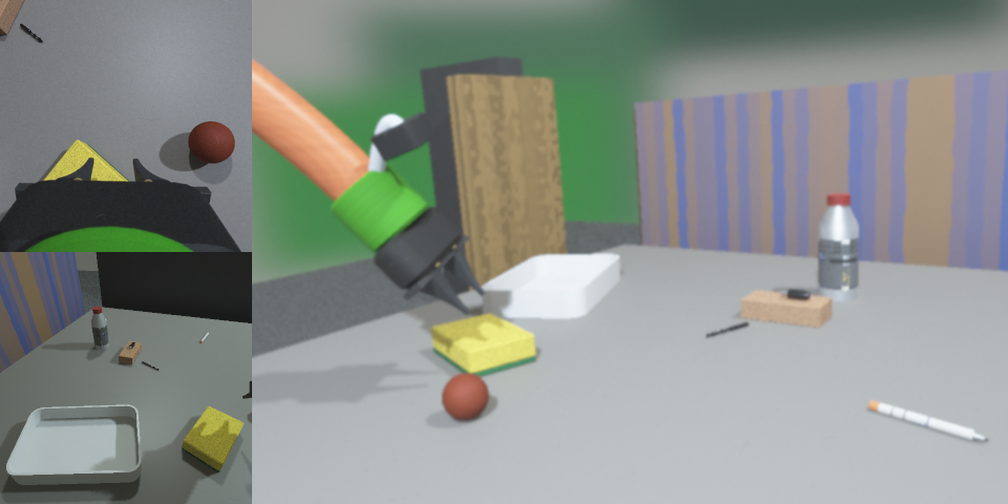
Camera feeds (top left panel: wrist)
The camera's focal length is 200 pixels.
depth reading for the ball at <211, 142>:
181 mm
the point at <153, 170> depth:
224 mm
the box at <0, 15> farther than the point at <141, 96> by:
76 mm
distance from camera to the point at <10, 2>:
339 mm
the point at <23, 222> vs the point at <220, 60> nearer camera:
the point at <23, 222>
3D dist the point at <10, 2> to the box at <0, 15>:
32 mm
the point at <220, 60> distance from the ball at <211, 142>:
112 mm
